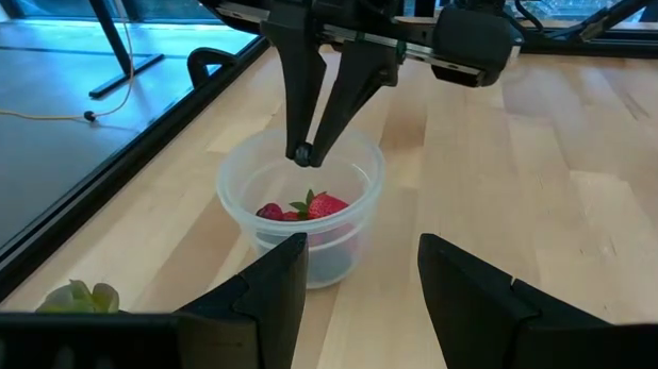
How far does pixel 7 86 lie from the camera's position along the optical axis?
8.114 ft

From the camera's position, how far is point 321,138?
214 mm

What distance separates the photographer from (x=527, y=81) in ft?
1.596

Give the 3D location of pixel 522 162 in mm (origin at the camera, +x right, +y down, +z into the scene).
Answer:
(199, -23, 350)

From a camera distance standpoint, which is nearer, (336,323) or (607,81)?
(336,323)

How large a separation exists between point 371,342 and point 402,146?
0.224 metres

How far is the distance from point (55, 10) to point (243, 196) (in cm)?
430.4

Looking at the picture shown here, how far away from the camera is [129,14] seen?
10.779 feet

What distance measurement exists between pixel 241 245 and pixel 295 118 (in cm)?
12.8

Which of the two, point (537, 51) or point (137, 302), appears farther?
point (537, 51)

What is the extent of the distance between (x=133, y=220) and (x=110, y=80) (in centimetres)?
270.7

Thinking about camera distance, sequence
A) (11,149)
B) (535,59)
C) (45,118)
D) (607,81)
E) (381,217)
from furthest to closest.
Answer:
(45,118)
(11,149)
(535,59)
(607,81)
(381,217)

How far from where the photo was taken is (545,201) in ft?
1.003

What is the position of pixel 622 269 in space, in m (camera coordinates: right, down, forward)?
(0.218, 0.063, 0.249)

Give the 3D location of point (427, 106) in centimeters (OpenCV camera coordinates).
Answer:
(12.7, -10.0, 44.5)

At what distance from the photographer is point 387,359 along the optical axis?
210 mm

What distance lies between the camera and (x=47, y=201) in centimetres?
153.4

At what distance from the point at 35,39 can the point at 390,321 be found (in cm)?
415.5

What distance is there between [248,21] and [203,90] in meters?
0.272

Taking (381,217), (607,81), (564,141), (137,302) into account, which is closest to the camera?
(137,302)

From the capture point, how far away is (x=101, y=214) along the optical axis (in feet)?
1.052

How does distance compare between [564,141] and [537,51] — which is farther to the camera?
[537,51]

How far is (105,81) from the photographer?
2.481 metres
